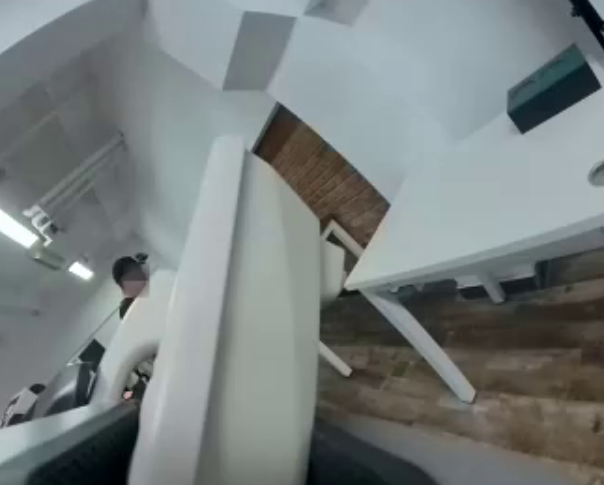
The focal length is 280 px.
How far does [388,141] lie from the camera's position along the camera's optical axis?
54.9cm

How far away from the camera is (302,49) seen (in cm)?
45.6

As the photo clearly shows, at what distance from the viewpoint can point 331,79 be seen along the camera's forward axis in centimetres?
48.6

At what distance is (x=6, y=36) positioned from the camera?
0.905ft

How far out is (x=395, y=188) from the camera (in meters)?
0.614

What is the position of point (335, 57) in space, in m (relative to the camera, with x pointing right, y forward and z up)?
(0.073, 0.459, 0.312)

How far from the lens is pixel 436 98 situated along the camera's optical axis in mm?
478

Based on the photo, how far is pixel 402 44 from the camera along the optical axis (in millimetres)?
426

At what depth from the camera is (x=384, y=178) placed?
0.605 metres

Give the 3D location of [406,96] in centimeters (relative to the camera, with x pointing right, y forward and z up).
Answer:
(19.2, 48.6, 24.9)

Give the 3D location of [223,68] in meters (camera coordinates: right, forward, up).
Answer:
(-0.130, 0.491, 0.339)

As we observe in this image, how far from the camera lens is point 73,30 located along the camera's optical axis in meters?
0.383
